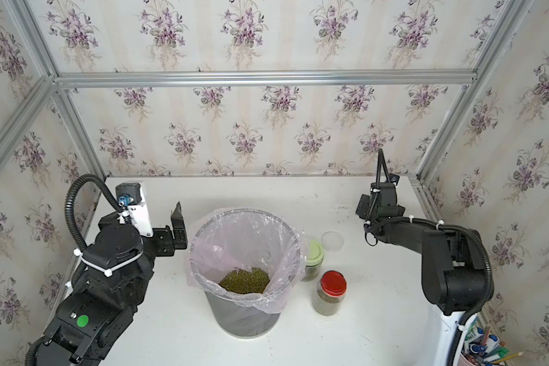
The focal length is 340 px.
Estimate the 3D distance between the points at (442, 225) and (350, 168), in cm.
66.0
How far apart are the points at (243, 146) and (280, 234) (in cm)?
51.2
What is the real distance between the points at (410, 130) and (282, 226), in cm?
66.9
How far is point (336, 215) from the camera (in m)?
1.13
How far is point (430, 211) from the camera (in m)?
1.17
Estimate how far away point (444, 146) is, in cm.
114.8
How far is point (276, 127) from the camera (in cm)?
113.3
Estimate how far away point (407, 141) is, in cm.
118.5
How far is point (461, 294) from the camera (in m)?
0.55
